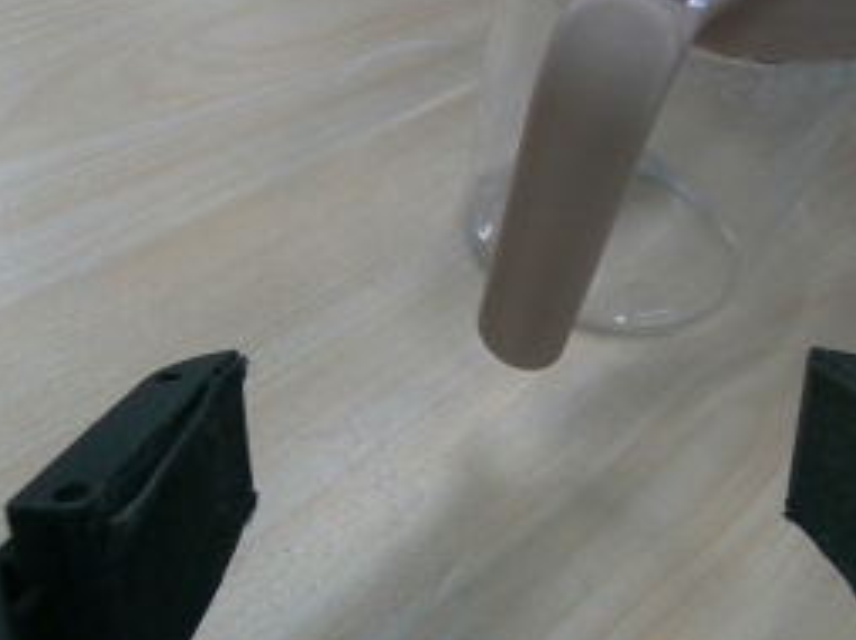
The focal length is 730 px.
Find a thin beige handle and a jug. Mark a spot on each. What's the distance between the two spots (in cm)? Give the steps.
Thin beige handle: at (625, 28), depth ≈ 9.8 cm
Jug: at (685, 48), depth ≈ 10.0 cm
Offset in the image plane ≈ 0.9 cm
Depth offset = 10.0 - 9.8 = 0.2 cm
Straight-line distance = sqrt(offset in the image plane^2 + depth offset^2) = sqrt(0.9^2 + 0.2^2) = 0.9 cm
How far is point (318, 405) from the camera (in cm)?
15.8
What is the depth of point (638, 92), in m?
0.099
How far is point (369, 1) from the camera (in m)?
0.264
